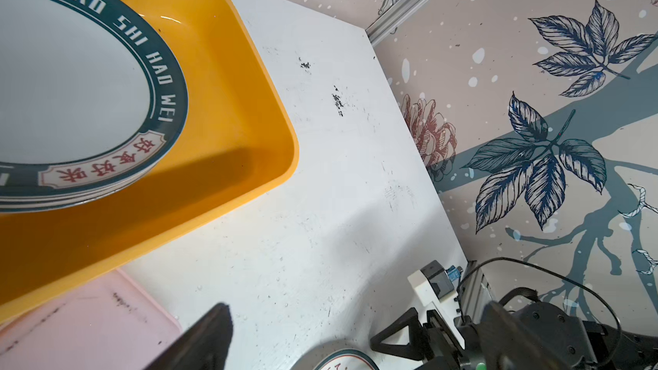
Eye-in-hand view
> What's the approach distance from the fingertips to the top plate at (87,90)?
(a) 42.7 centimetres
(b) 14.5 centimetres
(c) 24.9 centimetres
(b)
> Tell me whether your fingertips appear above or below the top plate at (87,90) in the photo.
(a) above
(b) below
(b)
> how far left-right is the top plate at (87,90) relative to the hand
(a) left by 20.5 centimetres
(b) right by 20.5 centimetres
(a)
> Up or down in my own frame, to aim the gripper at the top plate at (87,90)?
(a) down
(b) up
(b)
